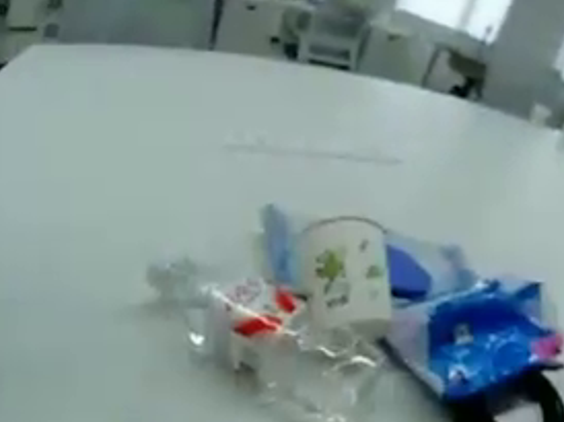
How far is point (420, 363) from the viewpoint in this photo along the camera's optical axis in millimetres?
280

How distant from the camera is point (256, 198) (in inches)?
19.17

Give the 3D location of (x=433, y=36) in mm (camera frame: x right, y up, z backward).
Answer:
(1308, 1657, -3652)

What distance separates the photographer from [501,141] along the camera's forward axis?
1013 millimetres

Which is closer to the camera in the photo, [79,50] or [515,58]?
[79,50]

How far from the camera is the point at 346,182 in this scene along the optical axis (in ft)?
1.886

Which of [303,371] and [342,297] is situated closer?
[303,371]

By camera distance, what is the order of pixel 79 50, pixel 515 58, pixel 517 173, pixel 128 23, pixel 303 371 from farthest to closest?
pixel 515 58
pixel 128 23
pixel 79 50
pixel 517 173
pixel 303 371

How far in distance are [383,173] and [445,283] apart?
25.5 centimetres

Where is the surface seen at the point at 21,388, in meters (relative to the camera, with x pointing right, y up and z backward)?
(-0.178, -0.104, -0.233)

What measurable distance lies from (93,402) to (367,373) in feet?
0.587

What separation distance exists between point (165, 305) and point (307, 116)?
52.3cm

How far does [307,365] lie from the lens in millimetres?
251

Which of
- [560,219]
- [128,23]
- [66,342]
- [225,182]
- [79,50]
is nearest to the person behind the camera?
[66,342]

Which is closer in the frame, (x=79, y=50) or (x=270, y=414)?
(x=270, y=414)

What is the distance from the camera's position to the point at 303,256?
0.325m

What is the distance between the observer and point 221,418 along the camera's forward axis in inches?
9.82

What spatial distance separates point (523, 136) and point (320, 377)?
1.174 m

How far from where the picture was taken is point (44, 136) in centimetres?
52.8

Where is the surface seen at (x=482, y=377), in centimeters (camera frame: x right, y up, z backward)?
(13.9, -11.7, -26.9)

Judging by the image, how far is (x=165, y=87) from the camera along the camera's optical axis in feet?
2.521

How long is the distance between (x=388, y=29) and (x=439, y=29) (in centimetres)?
73.0

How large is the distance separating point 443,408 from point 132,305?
0.246 meters
